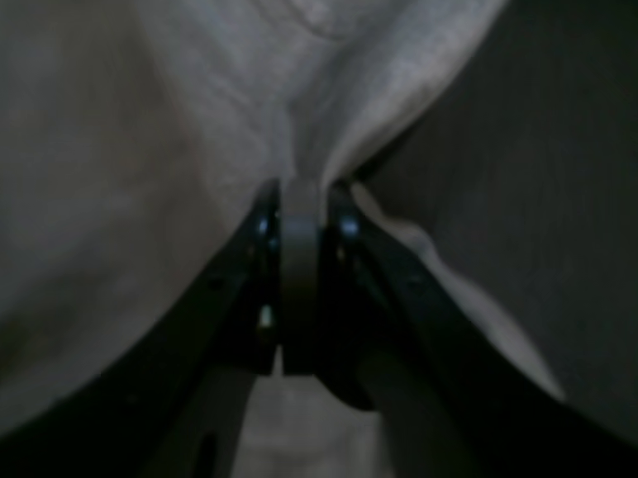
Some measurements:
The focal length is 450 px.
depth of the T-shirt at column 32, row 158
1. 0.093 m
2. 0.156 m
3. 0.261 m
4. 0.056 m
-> 2. 0.156 m
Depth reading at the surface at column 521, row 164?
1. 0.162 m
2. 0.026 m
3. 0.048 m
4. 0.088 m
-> 1. 0.162 m
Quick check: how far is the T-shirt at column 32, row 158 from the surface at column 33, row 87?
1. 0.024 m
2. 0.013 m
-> 1. 0.024 m
